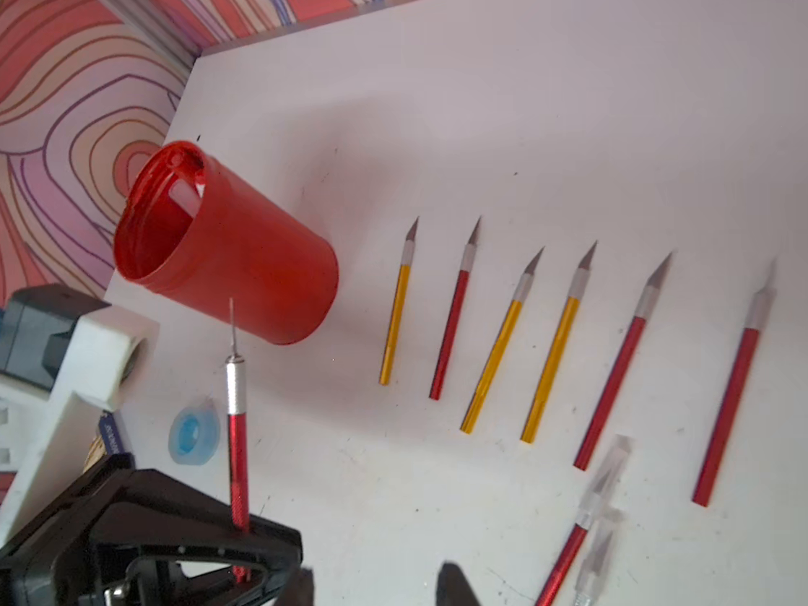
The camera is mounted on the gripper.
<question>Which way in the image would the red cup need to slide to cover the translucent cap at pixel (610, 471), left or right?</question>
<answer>right</answer>
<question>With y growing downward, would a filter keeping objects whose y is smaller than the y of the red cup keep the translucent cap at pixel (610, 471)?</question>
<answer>no</answer>
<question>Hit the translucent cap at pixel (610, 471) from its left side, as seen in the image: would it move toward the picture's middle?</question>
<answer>no</answer>
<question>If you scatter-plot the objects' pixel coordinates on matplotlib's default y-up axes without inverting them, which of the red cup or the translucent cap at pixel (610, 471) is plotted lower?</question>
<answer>the red cup</answer>
